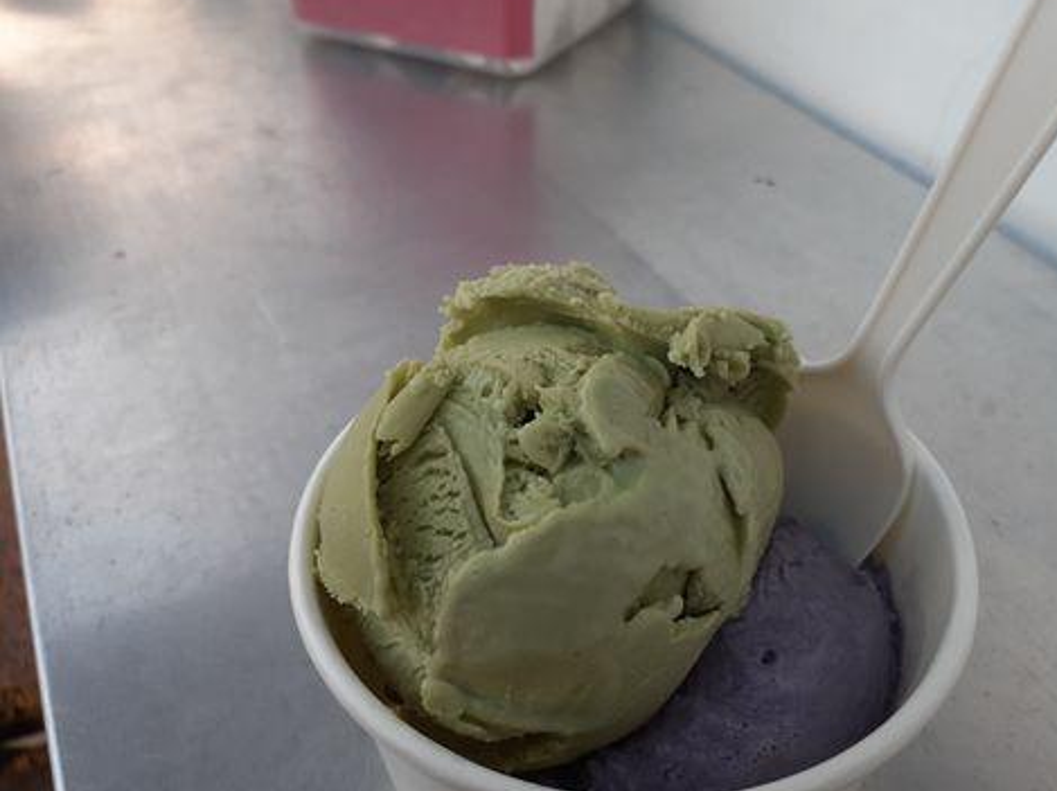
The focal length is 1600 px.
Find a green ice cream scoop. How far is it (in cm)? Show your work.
Location: (555, 508)
Edge pixels: (411, 720), (695, 309)
Apparent size = √((695 − 411)² + (720 − 309)²) = 500 px
True size ≈ 6.6 cm
Distance from the camera = focal length × true size / apparent size = 1600 × 6.6 / 500 = 21.1 cm
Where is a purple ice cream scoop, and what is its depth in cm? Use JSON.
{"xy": [765, 686], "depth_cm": 22.0}
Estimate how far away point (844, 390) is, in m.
0.25
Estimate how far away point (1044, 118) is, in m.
0.22
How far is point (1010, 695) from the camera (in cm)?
27.2
